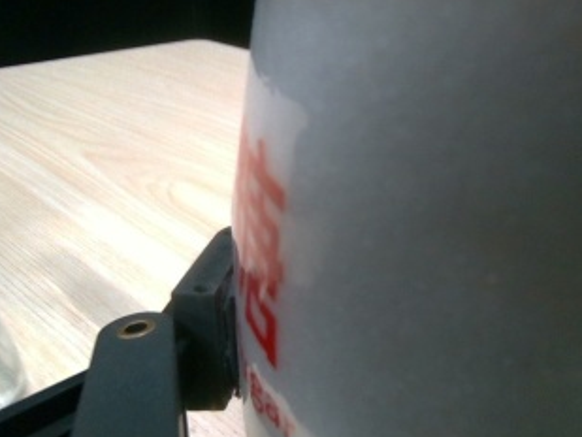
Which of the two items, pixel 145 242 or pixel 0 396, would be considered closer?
pixel 0 396

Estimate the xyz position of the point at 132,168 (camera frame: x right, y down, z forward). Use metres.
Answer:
(-0.122, -0.039, 0.334)

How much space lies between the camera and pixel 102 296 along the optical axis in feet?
0.713

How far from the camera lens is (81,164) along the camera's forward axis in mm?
335

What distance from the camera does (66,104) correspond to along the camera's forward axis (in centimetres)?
43.7

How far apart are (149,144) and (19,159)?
9.5 centimetres

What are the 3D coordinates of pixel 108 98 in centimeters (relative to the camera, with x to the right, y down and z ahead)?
(-19.1, -12.6, 45.2)

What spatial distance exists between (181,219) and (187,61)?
0.397 m

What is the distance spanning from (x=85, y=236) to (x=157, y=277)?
0.064m

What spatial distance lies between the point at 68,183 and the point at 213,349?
0.277 m

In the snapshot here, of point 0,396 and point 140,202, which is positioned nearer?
point 0,396

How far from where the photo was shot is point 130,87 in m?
0.486

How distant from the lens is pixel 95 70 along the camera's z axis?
0.533 meters

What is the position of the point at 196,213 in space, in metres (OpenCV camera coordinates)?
(-0.062, -0.003, 0.281)

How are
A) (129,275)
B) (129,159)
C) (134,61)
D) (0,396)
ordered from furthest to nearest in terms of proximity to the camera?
(134,61)
(129,159)
(129,275)
(0,396)

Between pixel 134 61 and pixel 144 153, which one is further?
pixel 134 61

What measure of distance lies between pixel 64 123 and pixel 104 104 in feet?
0.186

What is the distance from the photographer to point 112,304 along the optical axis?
213 millimetres

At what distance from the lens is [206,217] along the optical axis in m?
0.277

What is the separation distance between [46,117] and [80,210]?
173mm

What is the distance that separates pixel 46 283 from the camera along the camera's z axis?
22.6 cm

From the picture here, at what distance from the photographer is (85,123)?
0.398 metres

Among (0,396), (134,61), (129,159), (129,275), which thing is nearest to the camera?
(0,396)
